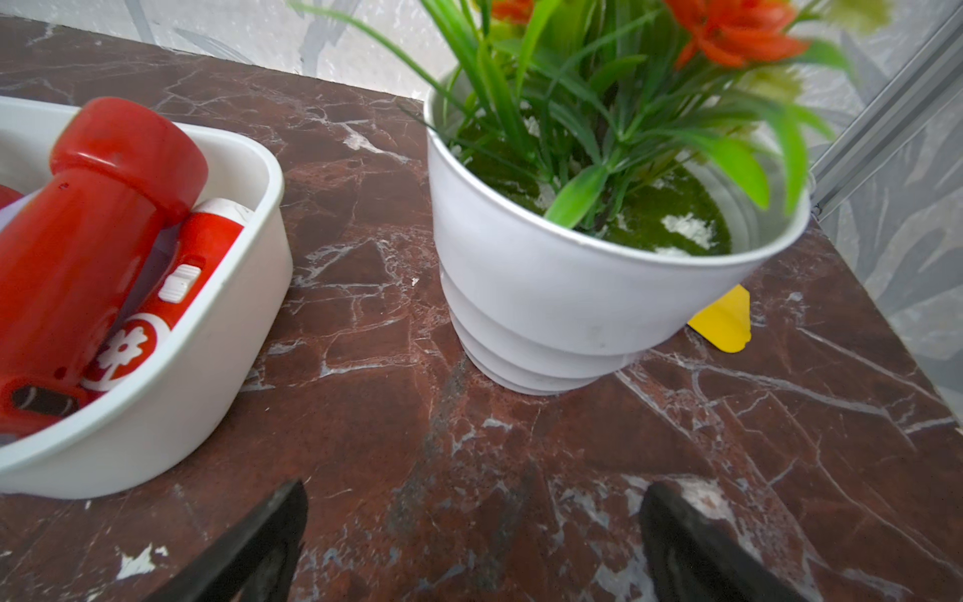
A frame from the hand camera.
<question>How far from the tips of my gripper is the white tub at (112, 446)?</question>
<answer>About 11.3 cm</answer>
